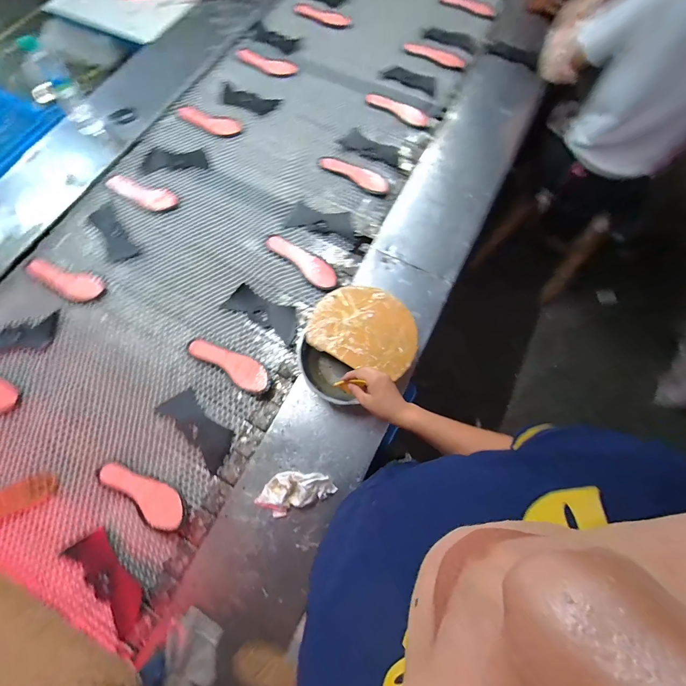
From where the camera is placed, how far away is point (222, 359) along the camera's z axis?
0.76 meters

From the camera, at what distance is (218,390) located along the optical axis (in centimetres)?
75.9

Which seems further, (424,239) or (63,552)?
(424,239)

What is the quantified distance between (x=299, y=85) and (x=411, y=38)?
1.481ft

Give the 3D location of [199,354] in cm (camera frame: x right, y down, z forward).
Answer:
(-34.9, 2.7, 76.9)

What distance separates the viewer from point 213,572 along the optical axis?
2.050 ft

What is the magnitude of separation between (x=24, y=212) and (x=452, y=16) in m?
1.60

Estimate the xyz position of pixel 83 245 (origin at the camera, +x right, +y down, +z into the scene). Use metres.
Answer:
(-0.714, -0.268, 0.871)

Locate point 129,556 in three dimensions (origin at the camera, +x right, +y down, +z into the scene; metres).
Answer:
(-0.436, 0.437, 0.649)

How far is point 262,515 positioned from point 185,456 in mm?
220

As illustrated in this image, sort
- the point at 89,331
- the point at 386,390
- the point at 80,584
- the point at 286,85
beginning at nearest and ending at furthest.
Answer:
the point at 386,390 < the point at 80,584 < the point at 89,331 < the point at 286,85

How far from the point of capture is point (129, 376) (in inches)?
30.70

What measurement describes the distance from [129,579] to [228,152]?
1.15 meters

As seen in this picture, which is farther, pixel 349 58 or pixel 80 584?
pixel 349 58

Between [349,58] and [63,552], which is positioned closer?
[63,552]

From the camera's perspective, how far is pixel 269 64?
112.4 centimetres

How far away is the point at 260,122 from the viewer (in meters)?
1.06

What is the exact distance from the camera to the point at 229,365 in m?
0.76

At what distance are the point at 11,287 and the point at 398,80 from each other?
1.37 meters

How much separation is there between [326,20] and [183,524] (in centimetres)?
172.8

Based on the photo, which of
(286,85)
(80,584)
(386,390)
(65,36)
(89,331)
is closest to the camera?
(386,390)

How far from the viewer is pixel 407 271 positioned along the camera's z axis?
836 millimetres

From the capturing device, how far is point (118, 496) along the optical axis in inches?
26.84
